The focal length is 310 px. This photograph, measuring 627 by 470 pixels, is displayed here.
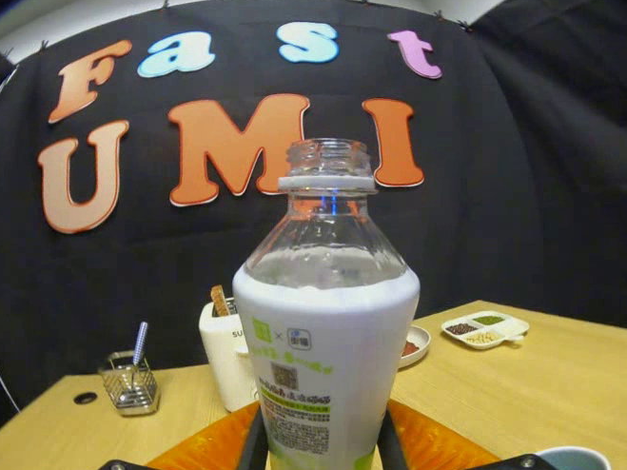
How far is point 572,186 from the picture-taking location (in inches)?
32.78

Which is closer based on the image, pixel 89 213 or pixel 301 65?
pixel 89 213

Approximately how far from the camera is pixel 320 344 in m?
0.078

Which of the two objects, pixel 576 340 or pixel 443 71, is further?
pixel 443 71

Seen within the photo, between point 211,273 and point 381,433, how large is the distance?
1.836 ft

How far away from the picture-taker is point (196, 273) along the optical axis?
603mm

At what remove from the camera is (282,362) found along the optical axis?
8.3 cm

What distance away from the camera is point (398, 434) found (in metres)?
0.094

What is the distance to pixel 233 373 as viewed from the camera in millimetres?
346

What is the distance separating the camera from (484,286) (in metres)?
0.804

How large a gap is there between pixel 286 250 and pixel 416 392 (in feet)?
1.230

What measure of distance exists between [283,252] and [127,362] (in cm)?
49.0

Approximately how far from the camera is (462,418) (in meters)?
0.267

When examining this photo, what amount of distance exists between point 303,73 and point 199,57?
289 mm

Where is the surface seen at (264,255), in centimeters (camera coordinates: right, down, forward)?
(-1.4, 0.7, 9.2)

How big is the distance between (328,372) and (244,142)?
65.7cm

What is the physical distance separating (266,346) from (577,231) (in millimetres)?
1216

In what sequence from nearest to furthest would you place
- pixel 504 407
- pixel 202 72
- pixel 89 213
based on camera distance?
pixel 504 407 → pixel 89 213 → pixel 202 72

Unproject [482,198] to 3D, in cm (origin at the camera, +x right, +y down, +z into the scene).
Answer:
(50.6, -14.2, 84.1)

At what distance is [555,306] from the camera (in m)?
0.863

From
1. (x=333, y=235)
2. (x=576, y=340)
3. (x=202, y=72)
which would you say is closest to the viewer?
(x=333, y=235)

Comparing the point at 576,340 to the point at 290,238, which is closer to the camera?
the point at 290,238

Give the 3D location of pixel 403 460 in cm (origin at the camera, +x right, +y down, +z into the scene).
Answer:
(3.0, 8.5, 7.4)
